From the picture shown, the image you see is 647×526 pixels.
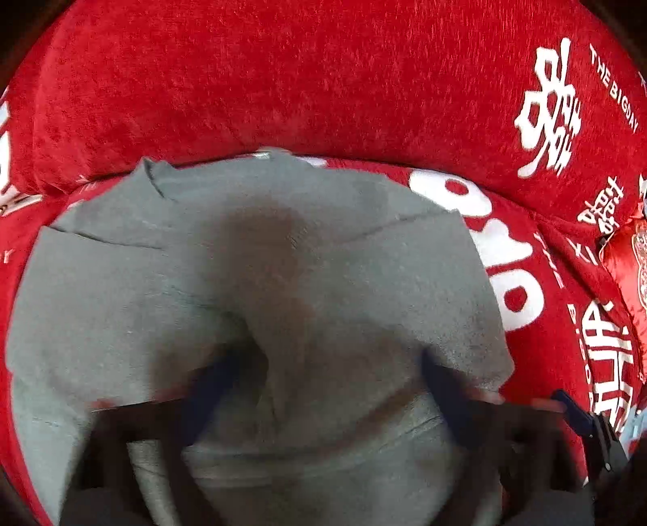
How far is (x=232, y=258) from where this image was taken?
0.159 m

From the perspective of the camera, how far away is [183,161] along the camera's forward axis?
20.0 cm

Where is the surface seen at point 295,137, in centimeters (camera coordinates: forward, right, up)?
(20.0, -2.6, 12.3)

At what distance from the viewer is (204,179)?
0.634 feet

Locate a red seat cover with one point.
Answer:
[545,356]

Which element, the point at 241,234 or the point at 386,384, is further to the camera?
the point at 241,234

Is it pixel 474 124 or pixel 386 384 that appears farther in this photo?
pixel 474 124

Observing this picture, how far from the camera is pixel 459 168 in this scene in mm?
225

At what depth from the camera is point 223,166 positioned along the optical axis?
0.201m

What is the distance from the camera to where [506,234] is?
231mm

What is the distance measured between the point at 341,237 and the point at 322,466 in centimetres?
14.4

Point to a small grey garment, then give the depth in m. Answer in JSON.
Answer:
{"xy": [282, 263], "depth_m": 0.160}

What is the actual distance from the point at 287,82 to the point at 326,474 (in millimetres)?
256

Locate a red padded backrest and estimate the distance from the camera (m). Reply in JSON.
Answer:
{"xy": [282, 81], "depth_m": 0.148}

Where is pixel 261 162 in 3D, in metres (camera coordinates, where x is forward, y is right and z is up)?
(0.203, -0.056, 0.102)

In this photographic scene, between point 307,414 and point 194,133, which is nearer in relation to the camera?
point 307,414

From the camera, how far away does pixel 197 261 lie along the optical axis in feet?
0.505

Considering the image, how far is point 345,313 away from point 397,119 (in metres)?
0.169

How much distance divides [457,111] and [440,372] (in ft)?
0.678

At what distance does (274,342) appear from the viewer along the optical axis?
13.2cm
